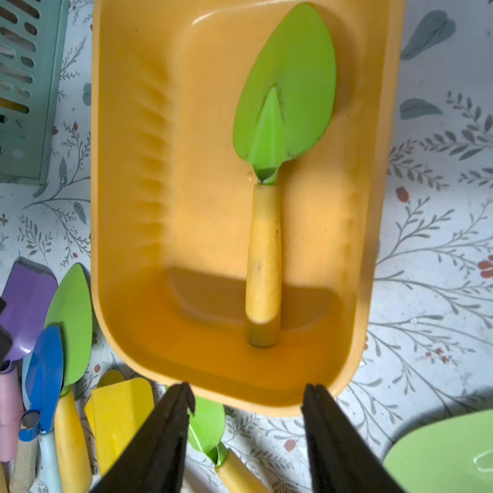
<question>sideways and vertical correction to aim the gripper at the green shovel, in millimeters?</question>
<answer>right by 8, up by 10</answer>
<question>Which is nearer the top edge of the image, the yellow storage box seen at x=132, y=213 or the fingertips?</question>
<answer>the yellow storage box seen at x=132, y=213</answer>
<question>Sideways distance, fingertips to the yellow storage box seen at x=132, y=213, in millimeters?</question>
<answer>left by 85</answer>
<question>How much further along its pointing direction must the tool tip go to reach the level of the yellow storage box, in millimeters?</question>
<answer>121</answer>
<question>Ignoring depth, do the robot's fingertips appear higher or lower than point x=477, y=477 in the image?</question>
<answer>higher</answer>
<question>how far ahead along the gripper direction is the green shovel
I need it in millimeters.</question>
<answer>97</answer>
